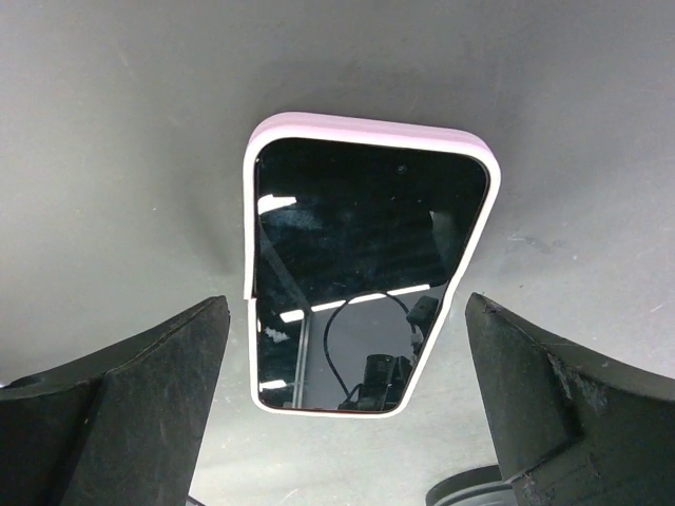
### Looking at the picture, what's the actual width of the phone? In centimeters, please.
7.7 cm

